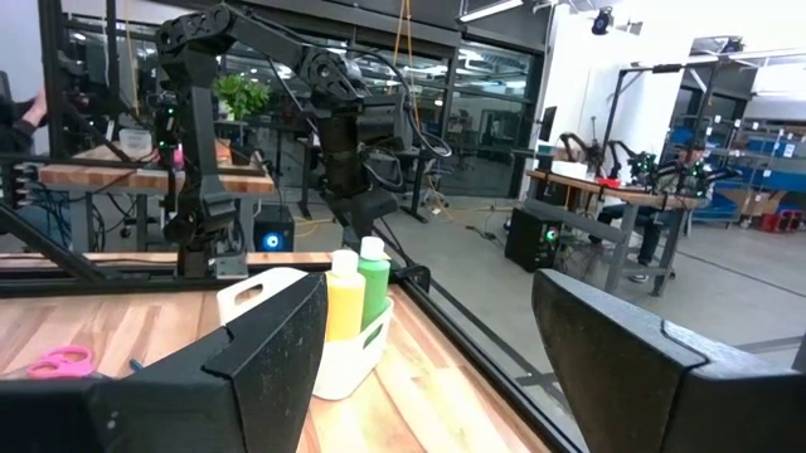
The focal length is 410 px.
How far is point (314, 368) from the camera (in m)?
0.093
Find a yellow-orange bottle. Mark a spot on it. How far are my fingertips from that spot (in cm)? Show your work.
Where the fingertips would meet: at (441, 296), depth ≈ 10.9 cm
Yellow-orange bottle: at (345, 281), depth ≈ 43.6 cm
Ahead = object depth − fingertip depth = 43.6 − 10.9 = 32.7 cm
Right of the fingertips ≈ -7.0 cm
Down from the fingertips ≈ 3.9 cm
Straight-line distance = √(ahead² + right² + down²) = √(32.7² + (-7.0)² + 3.9²) = 33.7 cm
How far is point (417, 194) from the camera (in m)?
5.256
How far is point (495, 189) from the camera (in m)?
5.824
